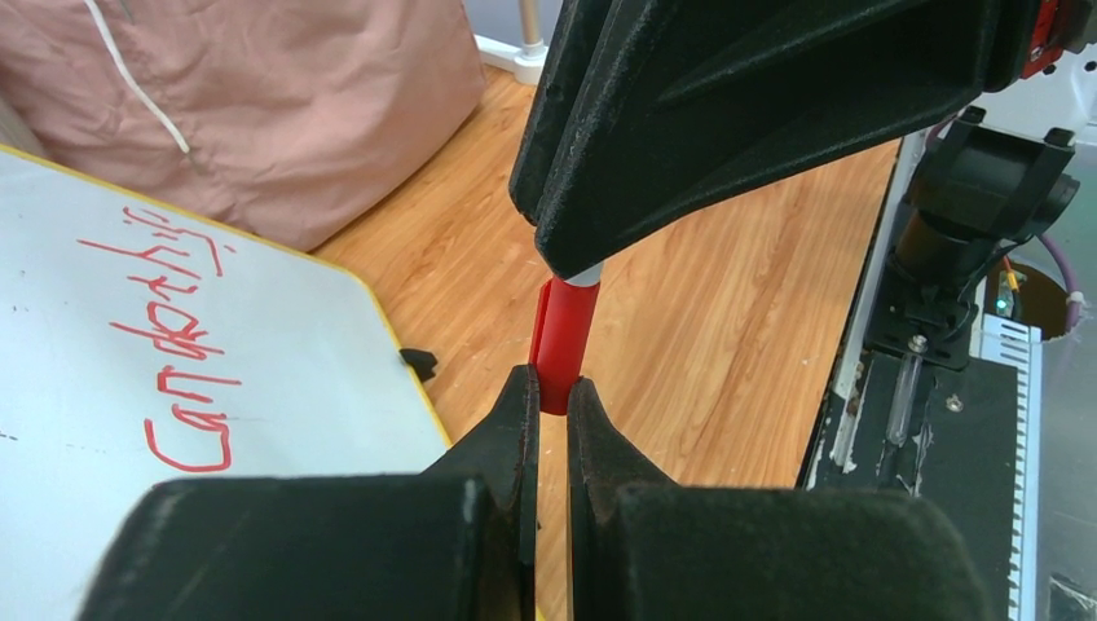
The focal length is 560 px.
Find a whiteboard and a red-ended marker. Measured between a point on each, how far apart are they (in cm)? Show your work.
Whiteboard: pixel (199, 356), depth ≈ 28.6 cm
Red-ended marker: pixel (569, 296), depth ≈ 12.4 cm
Offset in the image plane ≈ 19.0 cm
Depth offset = 28.6 − 12.4 = 16.2 cm
Straight-line distance = √(offset in the image plane² + depth offset²) = √(19.0² + 16.2²) = 25.0 cm
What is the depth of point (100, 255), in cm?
29.4
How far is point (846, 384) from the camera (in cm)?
41.7
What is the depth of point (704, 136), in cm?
9.7
